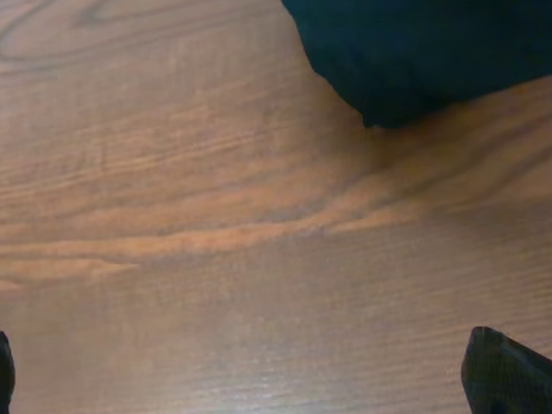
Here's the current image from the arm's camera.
> closer one? pixel (343, 225) / pixel (7, 88)
pixel (343, 225)
> Pixel (174, 60) vs pixel (292, 173), which is nearer the lens?
pixel (292, 173)
> What's the z-distance of pixel (528, 109) from the camera, in centimetres? Leave out the unit.
30.7
> How far from the camera would you say pixel (127, 401) is, in centimetres? Leave out the unit.
31.0
> camera to pixel (215, 324) distance pls
Use centimetres. Leave out the unit.
31.3
